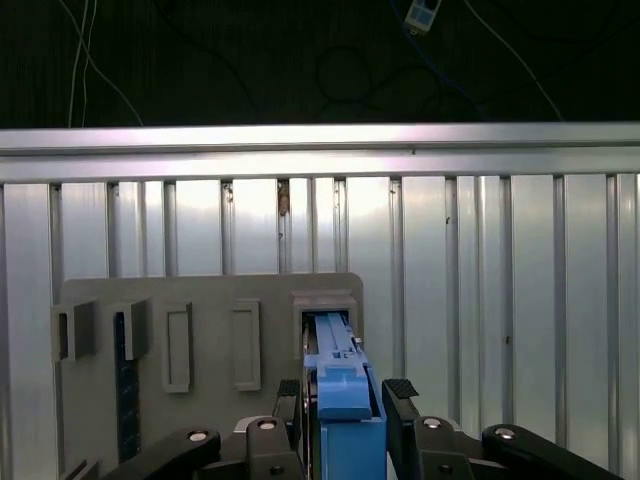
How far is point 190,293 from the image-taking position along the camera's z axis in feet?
0.883

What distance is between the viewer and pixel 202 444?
110 mm

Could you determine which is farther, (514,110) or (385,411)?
(514,110)

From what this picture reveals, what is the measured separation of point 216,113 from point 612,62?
1.128m

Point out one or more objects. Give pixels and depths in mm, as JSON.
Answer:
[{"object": "blue rail", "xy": [351, 444], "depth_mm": 116}]

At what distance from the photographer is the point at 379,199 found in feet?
0.926

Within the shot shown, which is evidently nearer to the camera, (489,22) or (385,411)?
(385,411)

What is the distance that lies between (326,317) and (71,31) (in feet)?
4.155

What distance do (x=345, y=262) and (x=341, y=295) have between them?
1.15 inches

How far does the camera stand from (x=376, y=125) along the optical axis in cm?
28.0

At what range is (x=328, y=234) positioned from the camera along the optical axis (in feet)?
0.923

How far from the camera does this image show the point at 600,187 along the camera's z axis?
0.936 ft

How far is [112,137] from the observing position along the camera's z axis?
0.274 metres

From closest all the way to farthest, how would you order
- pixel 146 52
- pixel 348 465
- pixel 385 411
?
pixel 348 465 → pixel 385 411 → pixel 146 52

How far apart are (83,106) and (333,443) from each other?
1.252 m

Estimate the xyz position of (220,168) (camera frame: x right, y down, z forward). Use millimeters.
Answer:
(-68, -53, 278)

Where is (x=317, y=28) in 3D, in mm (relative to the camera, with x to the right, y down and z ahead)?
(0, -597, 1090)

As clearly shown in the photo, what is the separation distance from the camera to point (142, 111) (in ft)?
3.575
